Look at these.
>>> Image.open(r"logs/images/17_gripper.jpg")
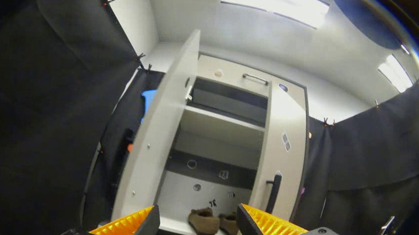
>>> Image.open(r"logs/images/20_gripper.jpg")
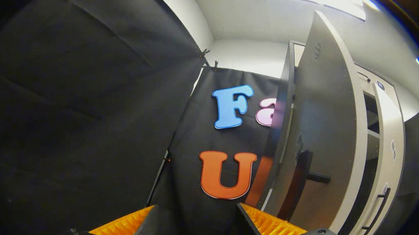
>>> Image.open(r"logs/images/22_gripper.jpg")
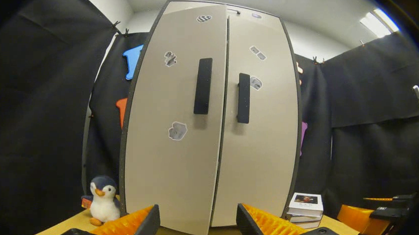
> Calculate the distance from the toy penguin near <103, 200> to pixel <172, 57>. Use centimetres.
About 54.4 centimeters
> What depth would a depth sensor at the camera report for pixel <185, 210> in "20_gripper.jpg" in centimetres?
About 78.3 centimeters
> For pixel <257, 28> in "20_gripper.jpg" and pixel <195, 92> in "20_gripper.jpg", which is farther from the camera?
Pixel <257, 28> in "20_gripper.jpg"
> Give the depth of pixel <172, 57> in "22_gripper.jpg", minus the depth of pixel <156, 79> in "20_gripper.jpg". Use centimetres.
-42.5 centimeters
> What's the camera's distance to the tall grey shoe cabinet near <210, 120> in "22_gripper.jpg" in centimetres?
About 33.2 centimeters
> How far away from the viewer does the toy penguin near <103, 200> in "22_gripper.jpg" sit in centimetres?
About 36.2 centimeters
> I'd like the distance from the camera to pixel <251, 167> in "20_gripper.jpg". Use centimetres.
About 86.7 centimeters
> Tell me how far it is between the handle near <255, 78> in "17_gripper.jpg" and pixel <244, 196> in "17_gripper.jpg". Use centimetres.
About 64.2 centimeters
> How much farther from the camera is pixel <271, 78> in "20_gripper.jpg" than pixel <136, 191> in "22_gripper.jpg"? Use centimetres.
81.6 centimeters
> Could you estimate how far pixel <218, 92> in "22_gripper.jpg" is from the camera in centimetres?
About 34.1 centimeters
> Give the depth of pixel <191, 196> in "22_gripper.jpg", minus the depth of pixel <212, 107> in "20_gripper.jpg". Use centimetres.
-78.6 centimeters
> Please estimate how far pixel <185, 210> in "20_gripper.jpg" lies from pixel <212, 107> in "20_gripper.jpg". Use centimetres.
About 78.1 centimeters
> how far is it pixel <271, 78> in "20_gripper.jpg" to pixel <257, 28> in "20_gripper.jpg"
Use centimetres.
About 151.3 centimeters
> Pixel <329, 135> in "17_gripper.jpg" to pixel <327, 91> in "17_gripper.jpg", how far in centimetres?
About 176.6 centimeters
